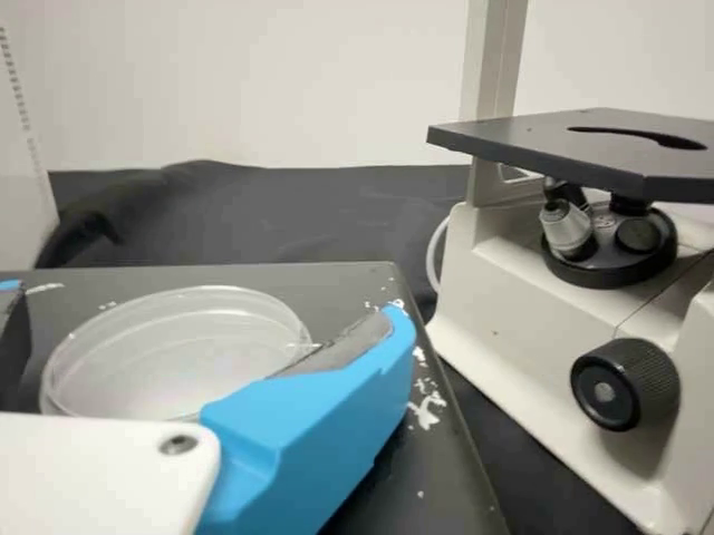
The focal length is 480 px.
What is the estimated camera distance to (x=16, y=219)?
536mm

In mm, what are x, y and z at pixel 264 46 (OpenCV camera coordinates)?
(-165, -420, 924)

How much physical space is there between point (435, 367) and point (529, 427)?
151mm

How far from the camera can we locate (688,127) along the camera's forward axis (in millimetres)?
302

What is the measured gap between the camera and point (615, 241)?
283mm

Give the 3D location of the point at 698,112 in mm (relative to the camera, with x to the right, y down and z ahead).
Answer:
(638, -289, 904)

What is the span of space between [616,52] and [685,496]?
87.1cm

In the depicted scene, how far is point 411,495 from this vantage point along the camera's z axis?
13.1cm

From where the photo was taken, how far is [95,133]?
40.22 inches

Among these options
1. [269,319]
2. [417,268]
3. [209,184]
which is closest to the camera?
[269,319]

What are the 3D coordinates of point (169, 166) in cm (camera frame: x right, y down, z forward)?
(-34.2, -19.0, 91.1)

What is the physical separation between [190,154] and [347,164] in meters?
0.33

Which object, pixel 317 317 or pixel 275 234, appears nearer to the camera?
pixel 317 317

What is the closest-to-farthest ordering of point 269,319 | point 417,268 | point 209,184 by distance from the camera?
point 269,319 → point 417,268 → point 209,184

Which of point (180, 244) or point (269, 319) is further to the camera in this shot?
point (180, 244)

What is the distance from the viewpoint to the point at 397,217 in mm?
679

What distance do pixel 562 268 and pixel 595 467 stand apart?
112mm

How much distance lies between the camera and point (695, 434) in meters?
0.23

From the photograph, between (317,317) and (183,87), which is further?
(183,87)

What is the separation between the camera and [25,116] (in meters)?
0.58

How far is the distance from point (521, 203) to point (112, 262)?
0.47m

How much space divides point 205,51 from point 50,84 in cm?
33.0

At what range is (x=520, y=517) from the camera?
247mm
